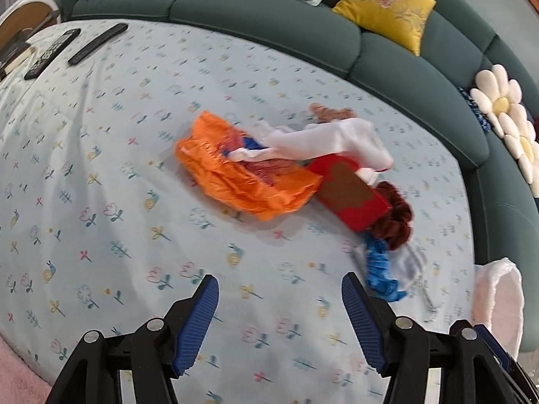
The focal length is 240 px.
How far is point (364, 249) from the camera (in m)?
0.257
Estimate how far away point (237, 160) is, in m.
0.241
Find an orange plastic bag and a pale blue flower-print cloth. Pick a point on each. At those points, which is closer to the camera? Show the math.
Orange plastic bag: at (225, 179), depth ≈ 23.4 cm
Pale blue flower-print cloth: at (91, 230), depth ≈ 18.0 cm
Depths: 18.0 < 23.4
Closer to the camera: pale blue flower-print cloth
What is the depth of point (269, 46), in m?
0.659
